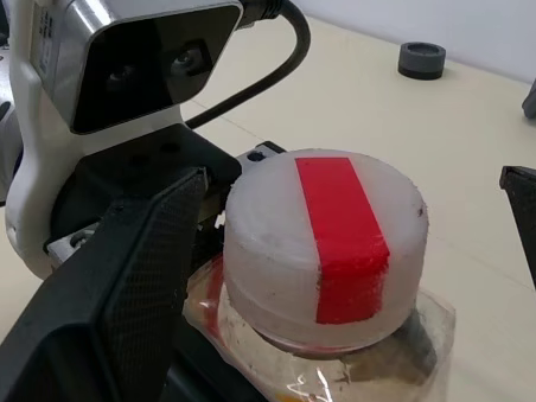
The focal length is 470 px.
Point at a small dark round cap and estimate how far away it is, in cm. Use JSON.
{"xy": [422, 59], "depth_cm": 60.8}
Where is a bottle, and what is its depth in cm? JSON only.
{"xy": [311, 302], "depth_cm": 8.7}
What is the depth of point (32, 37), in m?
0.113
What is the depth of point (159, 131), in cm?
15.8
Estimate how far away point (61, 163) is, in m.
0.137
